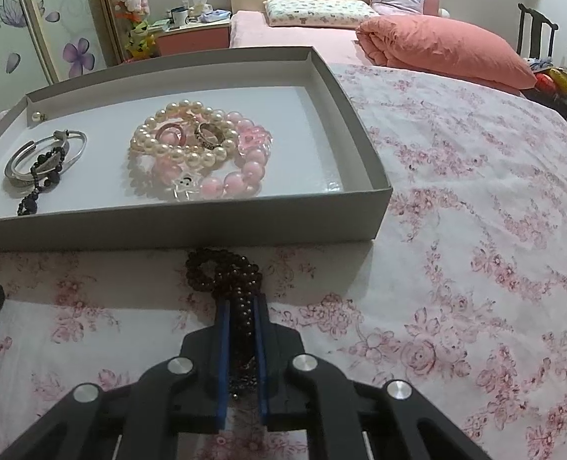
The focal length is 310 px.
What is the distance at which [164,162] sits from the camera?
17.4 cm

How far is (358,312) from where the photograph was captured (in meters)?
0.13

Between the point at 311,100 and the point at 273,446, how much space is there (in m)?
0.24

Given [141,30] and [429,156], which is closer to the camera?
[429,156]

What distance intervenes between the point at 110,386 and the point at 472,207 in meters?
0.23

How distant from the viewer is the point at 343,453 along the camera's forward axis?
47mm

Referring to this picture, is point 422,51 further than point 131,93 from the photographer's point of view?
Yes

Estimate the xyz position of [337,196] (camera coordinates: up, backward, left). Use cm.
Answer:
(1.4, -12.5, -2.3)

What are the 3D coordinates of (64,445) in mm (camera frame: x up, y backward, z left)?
(-44, -38, 42)

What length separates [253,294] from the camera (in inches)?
4.99

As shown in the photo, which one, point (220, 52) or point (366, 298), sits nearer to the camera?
point (366, 298)

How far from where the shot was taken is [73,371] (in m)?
0.10

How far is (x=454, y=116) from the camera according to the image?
25.2 cm

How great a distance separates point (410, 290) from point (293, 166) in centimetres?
10.2

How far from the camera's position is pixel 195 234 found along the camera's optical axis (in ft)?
0.45

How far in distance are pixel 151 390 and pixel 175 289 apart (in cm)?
7.7

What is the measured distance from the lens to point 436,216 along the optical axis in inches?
6.62

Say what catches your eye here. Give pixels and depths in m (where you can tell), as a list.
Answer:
- dark beaded bracelet (224,272)
- round table (492,255): 0.150 m
